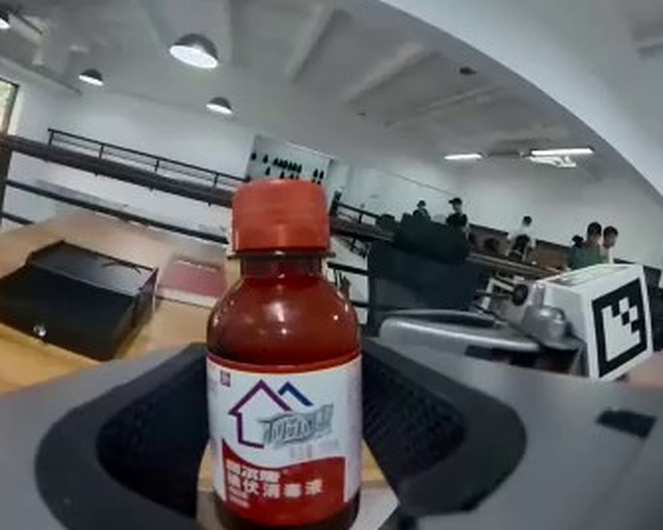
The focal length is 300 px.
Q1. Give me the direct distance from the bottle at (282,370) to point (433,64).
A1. 17.0 ft

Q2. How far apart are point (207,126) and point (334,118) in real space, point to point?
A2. 11.0 ft

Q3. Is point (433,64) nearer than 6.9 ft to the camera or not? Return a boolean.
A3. false

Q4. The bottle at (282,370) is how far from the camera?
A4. 0.3 ft

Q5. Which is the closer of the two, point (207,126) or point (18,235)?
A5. point (18,235)

